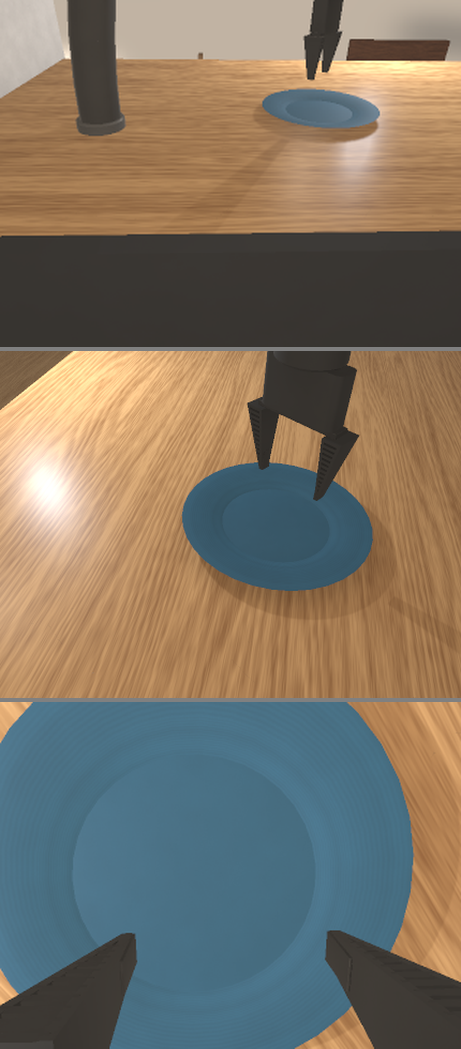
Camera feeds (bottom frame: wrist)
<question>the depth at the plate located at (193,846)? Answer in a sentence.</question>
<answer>The distance from the camera to the plate located at (193,846) is 22.7 centimeters.</answer>
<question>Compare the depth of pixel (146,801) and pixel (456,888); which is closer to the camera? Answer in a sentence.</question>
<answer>Of pixel (146,801) and pixel (456,888), the camera is closer to pixel (146,801).</answer>
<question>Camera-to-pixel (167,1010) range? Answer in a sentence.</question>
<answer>The z-distance from the camera to pixel (167,1010) is 24.5 centimeters.</answer>
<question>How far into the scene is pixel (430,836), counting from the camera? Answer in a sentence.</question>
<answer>Pixel (430,836) is at a depth of 24.3 centimeters.</answer>
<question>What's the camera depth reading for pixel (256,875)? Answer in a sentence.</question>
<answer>The picture puts pixel (256,875) at a depth of 23.4 centimeters.</answer>
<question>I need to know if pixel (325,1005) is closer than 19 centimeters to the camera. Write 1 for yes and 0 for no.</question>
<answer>0</answer>
